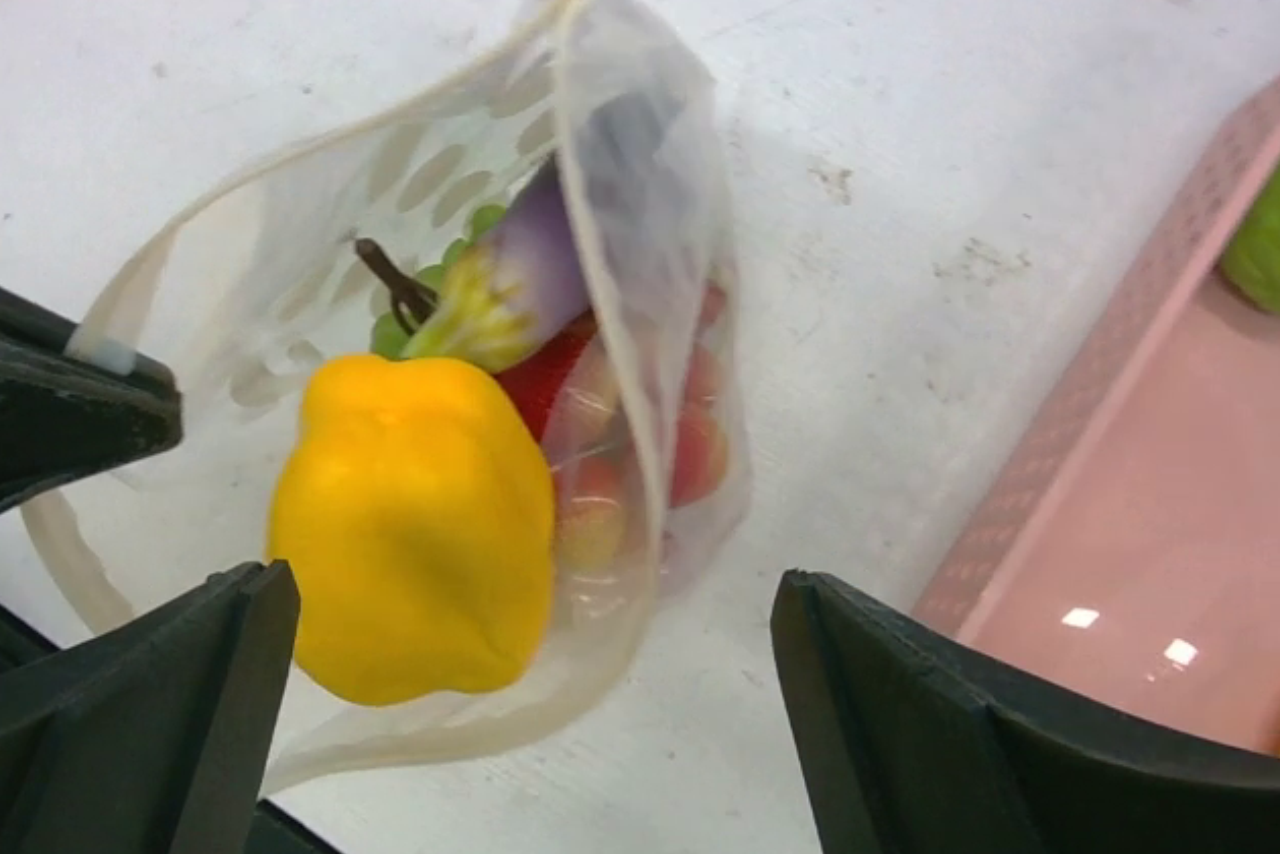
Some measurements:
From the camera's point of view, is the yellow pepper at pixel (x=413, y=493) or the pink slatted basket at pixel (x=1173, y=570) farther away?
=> the pink slatted basket
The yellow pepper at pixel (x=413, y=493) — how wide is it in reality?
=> 6.3cm
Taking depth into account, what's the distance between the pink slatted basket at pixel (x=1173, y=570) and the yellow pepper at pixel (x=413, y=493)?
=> 32.1cm
